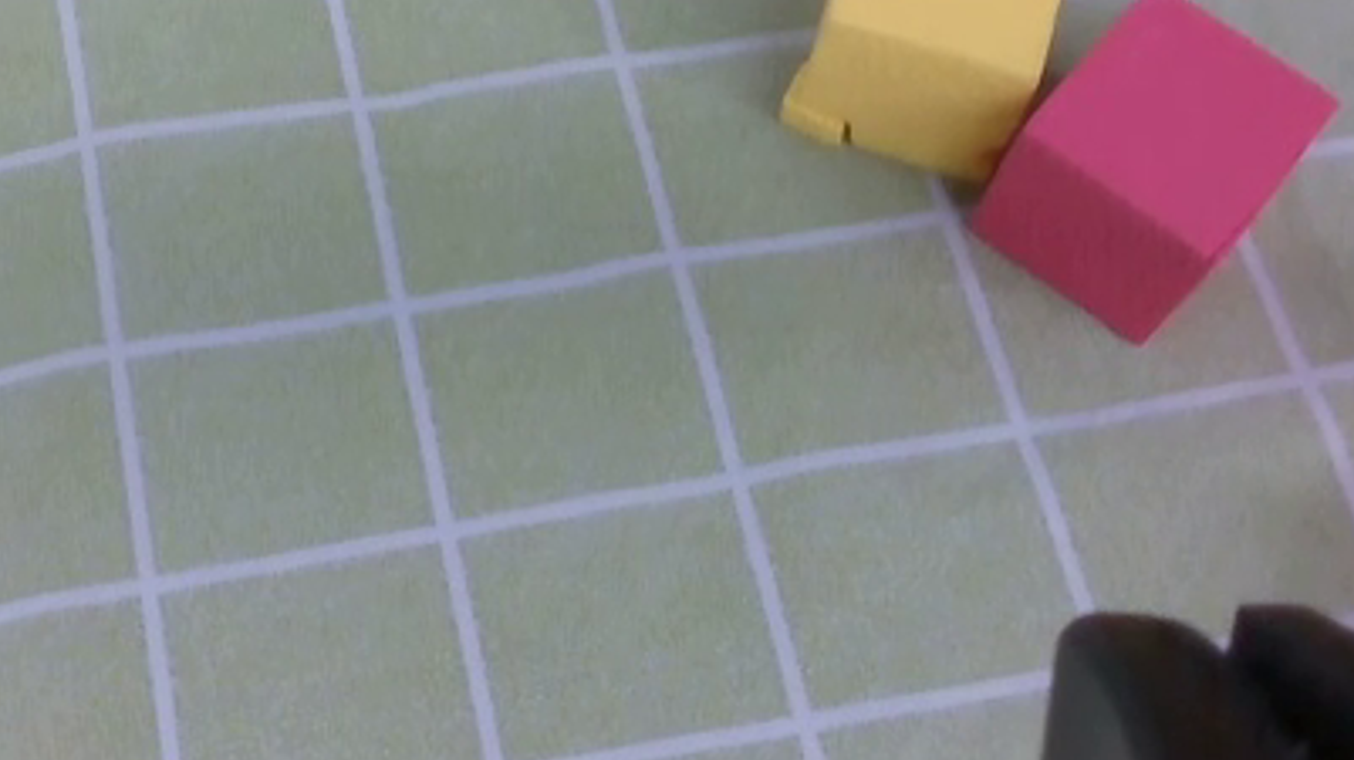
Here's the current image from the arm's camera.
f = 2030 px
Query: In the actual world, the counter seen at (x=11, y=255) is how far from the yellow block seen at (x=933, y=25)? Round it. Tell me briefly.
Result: Just about 6 inches.
